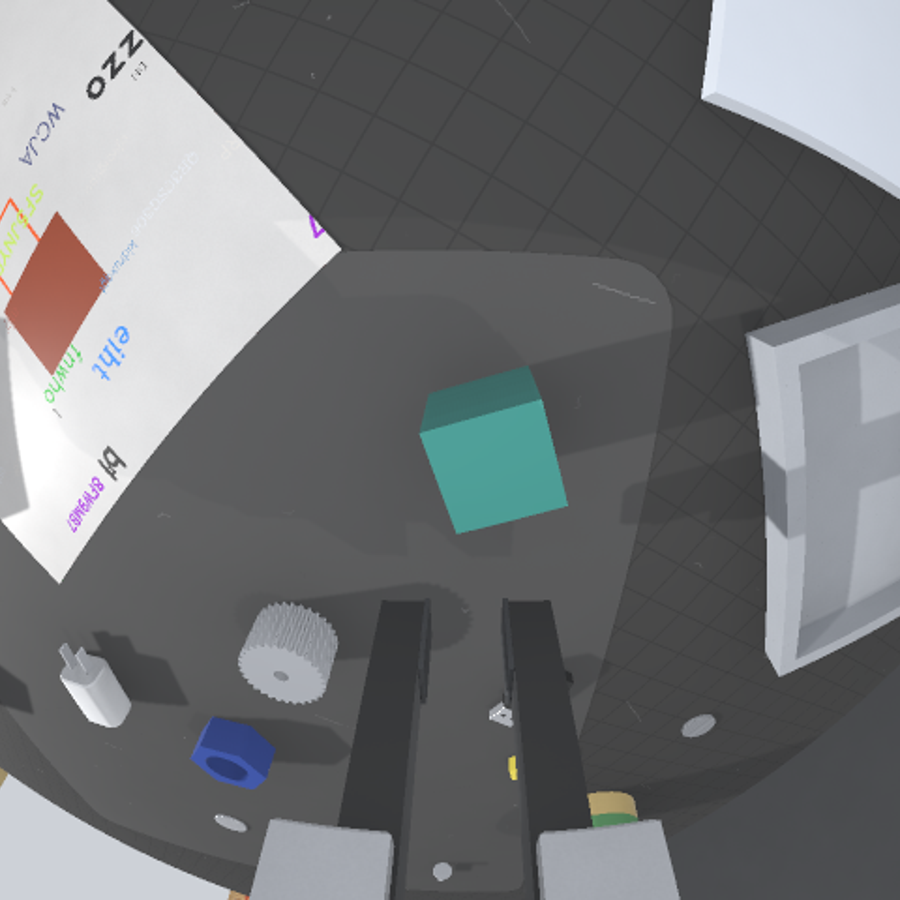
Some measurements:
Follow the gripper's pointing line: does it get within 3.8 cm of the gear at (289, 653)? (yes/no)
no

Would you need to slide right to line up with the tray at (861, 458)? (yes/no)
yes

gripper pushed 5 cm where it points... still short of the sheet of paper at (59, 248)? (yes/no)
no

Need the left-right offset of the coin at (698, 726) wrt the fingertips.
Probably 0.120 m to the right.

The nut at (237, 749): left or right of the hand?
Looks like left.

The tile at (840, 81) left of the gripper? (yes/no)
no

